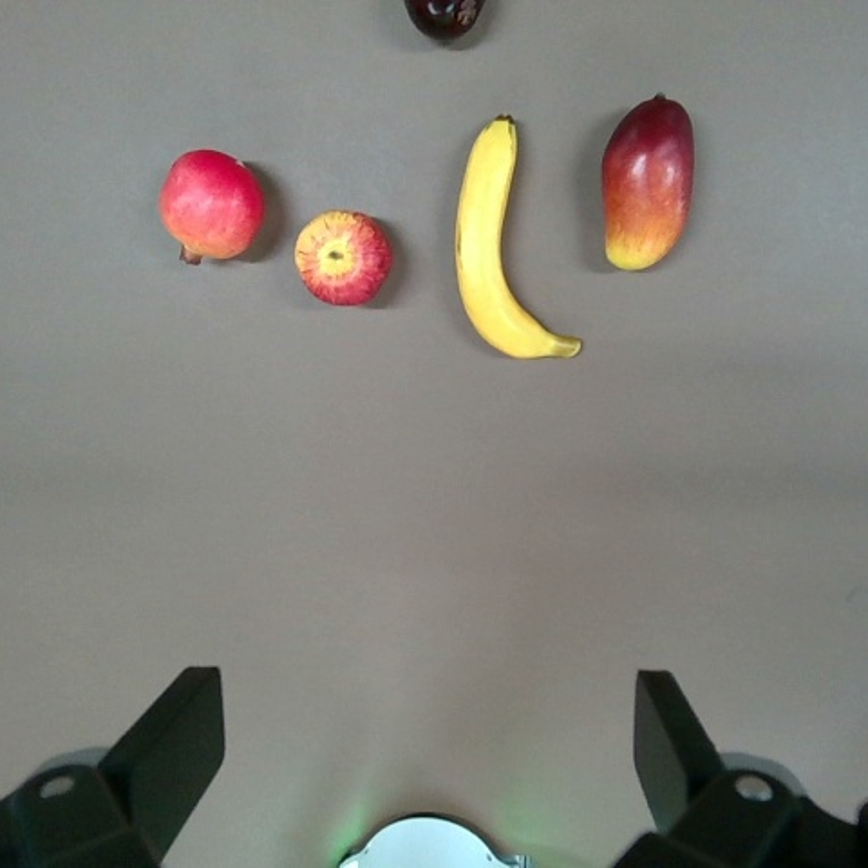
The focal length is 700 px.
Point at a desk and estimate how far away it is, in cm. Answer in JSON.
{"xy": [469, 527], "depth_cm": 63.7}
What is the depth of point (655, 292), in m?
0.577
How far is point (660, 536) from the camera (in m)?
0.627
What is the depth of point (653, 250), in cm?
52.6
